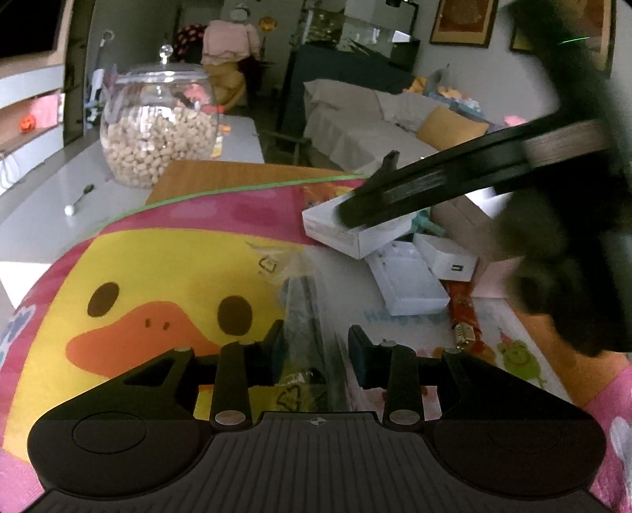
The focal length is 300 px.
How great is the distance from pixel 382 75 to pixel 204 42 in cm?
145.3

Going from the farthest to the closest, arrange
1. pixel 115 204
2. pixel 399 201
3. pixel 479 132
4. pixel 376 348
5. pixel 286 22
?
pixel 286 22 → pixel 479 132 → pixel 115 204 → pixel 399 201 → pixel 376 348

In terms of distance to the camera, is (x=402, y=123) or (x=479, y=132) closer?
(x=479, y=132)

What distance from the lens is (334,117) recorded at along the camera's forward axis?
5.199ft

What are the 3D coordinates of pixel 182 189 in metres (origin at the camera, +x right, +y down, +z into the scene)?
(-0.152, -0.081, 0.305)

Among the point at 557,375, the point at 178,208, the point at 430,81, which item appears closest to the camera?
the point at 557,375

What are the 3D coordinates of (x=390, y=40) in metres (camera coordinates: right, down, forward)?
(0.655, -1.950, 2.007)

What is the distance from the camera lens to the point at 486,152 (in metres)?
0.104

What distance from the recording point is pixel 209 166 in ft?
1.230

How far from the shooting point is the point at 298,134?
2.010 metres

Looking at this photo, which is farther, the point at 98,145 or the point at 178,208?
the point at 98,145

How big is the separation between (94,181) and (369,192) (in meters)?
0.657

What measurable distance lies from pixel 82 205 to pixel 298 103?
1875 mm

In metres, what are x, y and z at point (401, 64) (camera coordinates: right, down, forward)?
(0.736, -1.704, 2.072)

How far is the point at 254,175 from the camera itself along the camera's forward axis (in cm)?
36.8

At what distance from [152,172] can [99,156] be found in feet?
1.108

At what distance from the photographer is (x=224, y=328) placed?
0.157 meters

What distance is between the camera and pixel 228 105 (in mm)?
1689

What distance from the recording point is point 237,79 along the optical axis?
173.5 centimetres

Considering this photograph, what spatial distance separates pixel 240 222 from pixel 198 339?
0.130 m

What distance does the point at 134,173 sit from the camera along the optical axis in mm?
480

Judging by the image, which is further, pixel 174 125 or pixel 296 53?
pixel 296 53

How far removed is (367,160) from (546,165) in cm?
106.3
